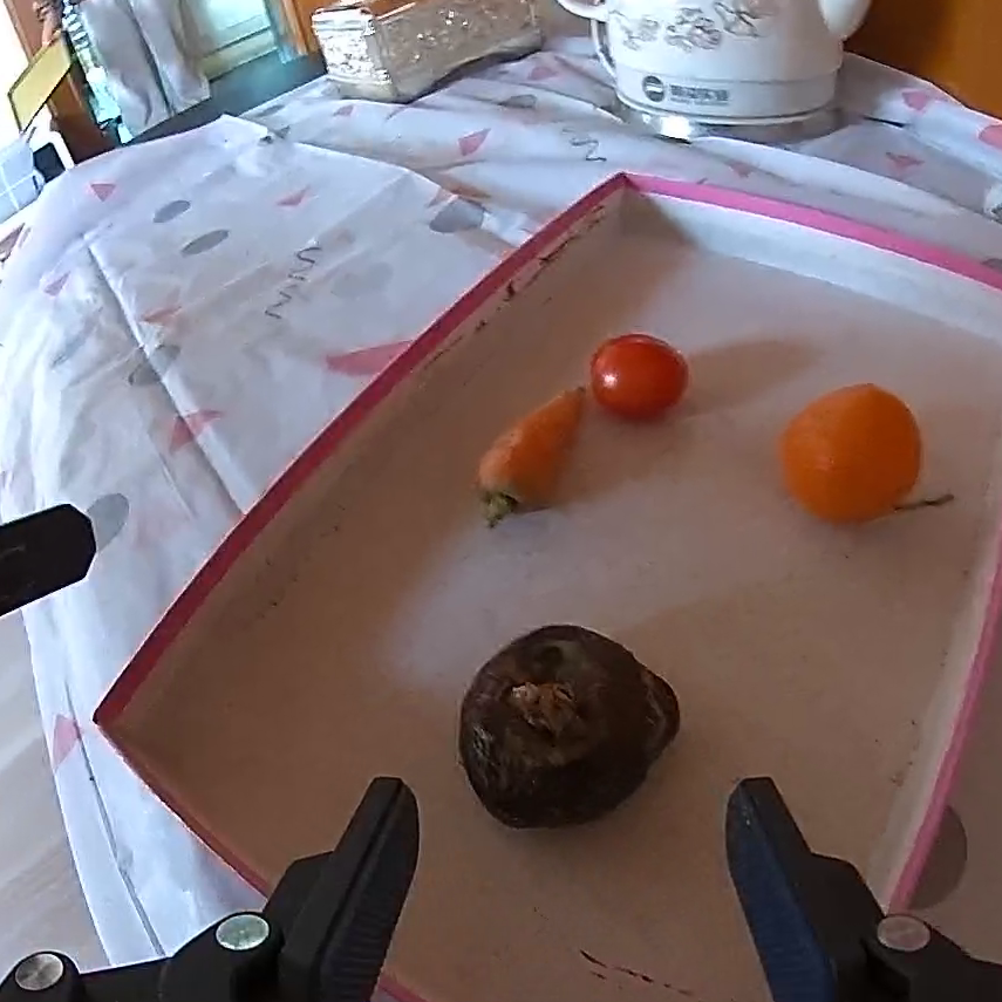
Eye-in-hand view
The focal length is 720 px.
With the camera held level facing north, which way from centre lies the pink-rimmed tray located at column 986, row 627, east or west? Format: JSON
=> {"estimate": "east"}
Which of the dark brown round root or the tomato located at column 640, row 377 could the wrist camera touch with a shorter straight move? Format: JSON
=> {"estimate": "the dark brown round root"}
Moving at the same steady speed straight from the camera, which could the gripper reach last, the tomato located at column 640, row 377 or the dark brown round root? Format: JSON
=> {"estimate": "the tomato"}
